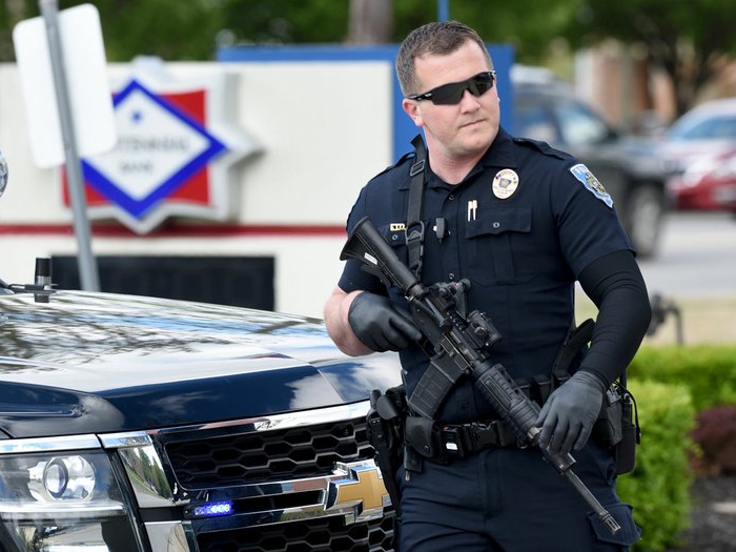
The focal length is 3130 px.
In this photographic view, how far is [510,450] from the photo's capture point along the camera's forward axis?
21.7 feet

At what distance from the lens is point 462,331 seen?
6546 mm

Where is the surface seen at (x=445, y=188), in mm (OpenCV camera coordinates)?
(171, -193, 6925)

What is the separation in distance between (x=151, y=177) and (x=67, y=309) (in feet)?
37.0

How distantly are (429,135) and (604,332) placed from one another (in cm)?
79

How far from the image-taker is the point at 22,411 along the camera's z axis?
608 cm

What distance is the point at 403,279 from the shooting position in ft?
22.1

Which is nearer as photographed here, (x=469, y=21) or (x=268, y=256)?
(x=268, y=256)

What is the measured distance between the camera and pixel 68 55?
1292 centimetres

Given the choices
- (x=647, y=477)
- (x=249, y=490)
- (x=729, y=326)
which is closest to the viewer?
(x=249, y=490)

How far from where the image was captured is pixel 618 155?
34.9 m

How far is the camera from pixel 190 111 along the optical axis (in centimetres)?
1885

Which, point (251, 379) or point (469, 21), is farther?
point (469, 21)

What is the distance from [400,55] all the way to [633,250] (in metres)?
0.82

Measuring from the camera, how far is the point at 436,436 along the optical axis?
6.69 metres

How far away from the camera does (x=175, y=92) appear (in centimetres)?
1888

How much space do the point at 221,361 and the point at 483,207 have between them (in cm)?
66

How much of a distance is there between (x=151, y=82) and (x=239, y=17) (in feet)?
116

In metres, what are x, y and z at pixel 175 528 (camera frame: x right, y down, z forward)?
(-0.39, 0.50, 6.25)

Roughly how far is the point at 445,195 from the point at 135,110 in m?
12.2

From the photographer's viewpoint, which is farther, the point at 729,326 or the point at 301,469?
the point at 729,326

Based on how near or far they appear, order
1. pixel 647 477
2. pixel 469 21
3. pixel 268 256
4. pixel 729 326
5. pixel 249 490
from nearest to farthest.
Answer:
pixel 249 490
pixel 647 477
pixel 268 256
pixel 729 326
pixel 469 21

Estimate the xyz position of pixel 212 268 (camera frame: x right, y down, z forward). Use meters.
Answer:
(-0.94, -0.04, 18.99)
